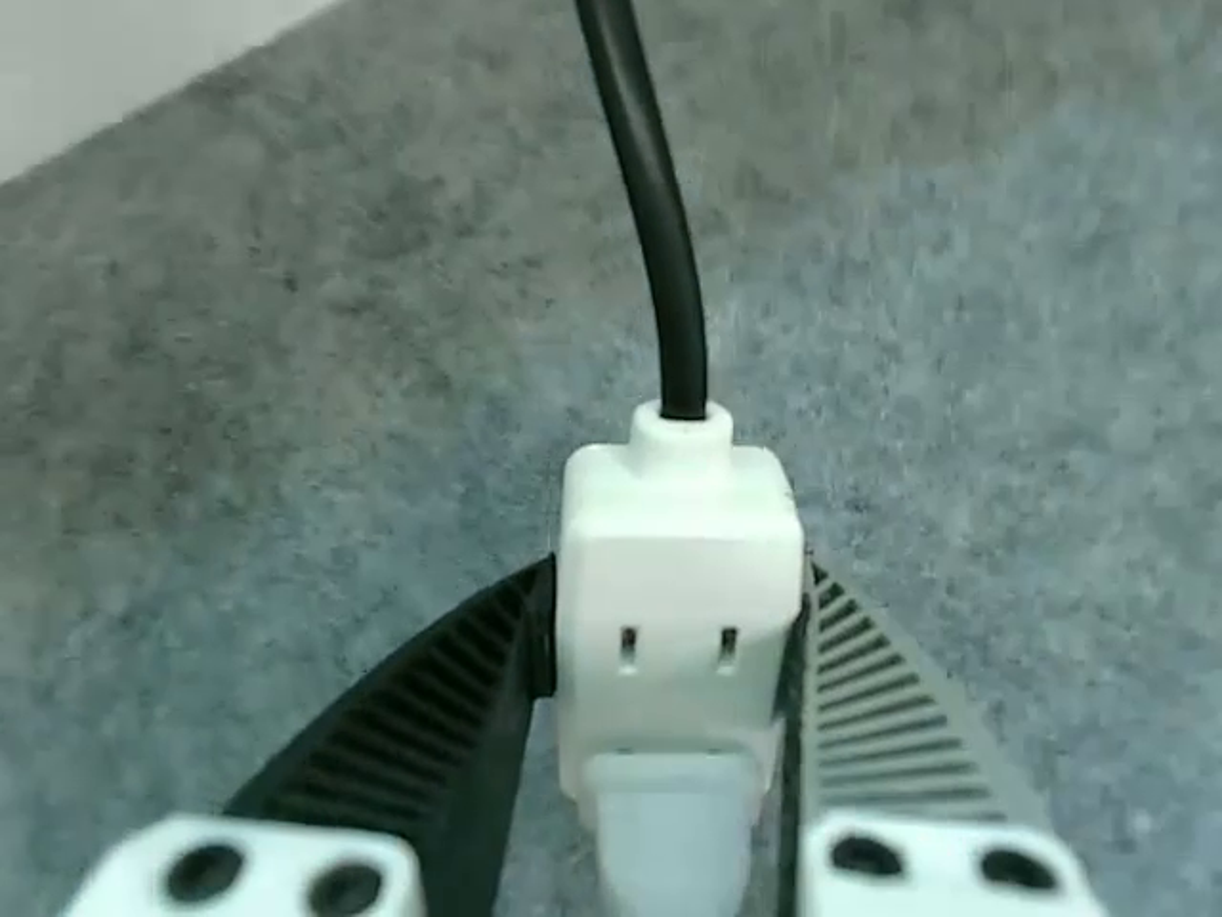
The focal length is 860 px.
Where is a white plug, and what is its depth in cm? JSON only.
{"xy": [680, 554], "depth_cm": 10.5}
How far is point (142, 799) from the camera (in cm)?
17.2
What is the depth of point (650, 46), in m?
0.188
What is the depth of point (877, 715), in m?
0.093
